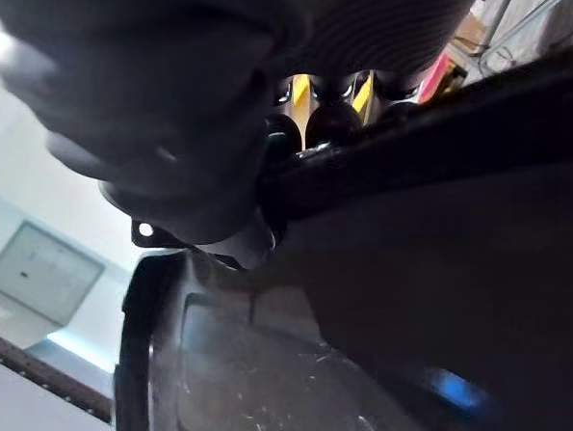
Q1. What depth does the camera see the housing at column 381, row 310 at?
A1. 9.8 cm

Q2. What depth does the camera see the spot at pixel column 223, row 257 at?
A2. 9.3 cm

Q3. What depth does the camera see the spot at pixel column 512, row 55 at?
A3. 132.9 cm

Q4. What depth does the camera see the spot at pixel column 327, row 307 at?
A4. 11.1 cm

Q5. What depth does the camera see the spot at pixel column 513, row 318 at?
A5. 7.6 cm

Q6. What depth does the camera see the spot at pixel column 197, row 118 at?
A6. 4.9 cm

